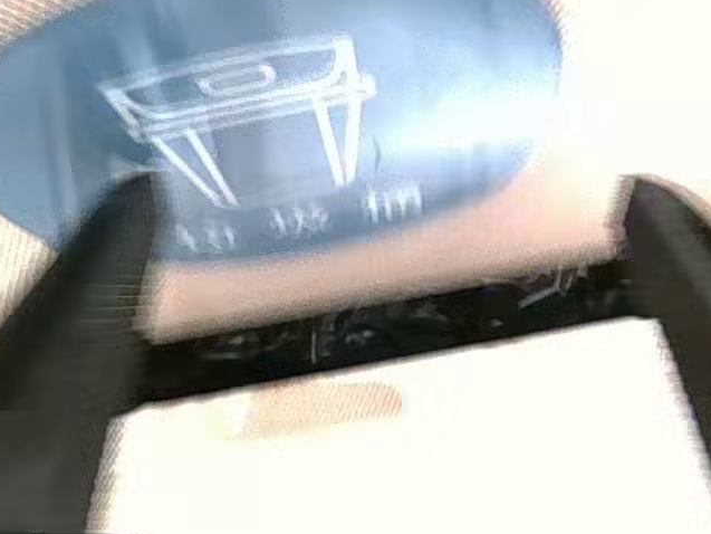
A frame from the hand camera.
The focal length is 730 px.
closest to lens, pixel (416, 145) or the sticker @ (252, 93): sticker @ (252, 93)
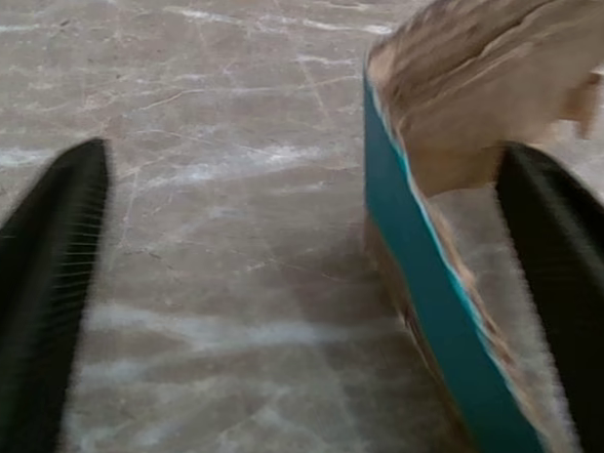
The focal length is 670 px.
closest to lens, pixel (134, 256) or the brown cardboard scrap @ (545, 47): brown cardboard scrap @ (545, 47)
